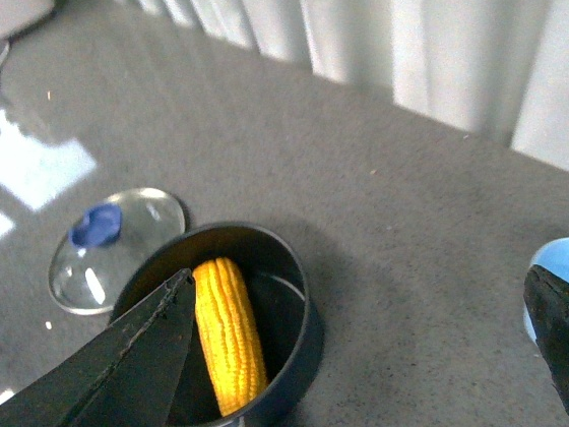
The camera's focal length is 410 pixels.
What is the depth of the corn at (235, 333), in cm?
33.7
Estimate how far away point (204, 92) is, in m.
0.712
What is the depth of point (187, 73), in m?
0.769
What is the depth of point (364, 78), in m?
0.624
